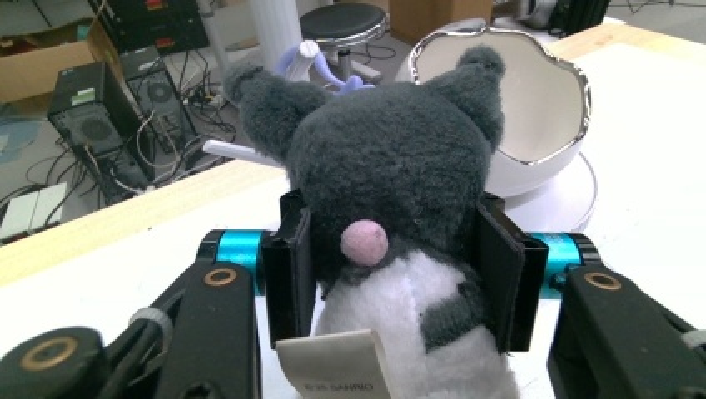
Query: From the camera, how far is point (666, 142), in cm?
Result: 31.9 centimeters
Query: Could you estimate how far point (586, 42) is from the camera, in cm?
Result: 50.2 centimeters
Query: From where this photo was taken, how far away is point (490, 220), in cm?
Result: 8.5 centimeters
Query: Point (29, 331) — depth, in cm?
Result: 23.9 centimeters
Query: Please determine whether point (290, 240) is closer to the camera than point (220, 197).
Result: yes
